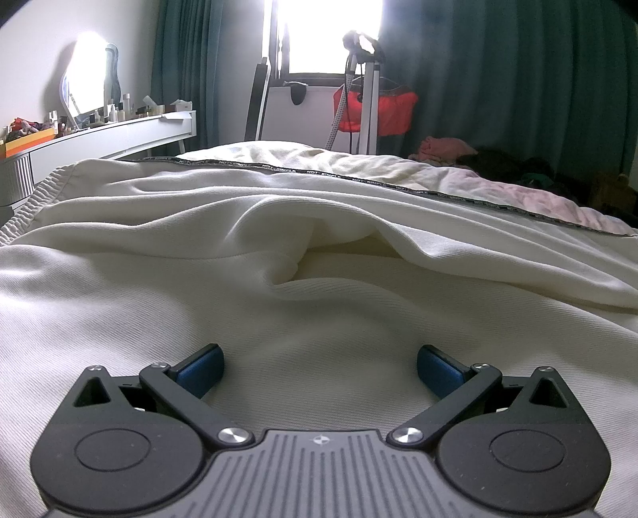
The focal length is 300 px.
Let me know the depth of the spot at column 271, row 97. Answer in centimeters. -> 152 cm.
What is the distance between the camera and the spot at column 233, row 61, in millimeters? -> 1387 mm.
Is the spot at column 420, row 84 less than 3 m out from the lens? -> Yes.
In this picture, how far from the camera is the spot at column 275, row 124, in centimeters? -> 160 cm.
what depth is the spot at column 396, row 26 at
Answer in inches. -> 43 in.
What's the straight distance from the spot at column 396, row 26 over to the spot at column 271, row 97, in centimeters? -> 84 cm.
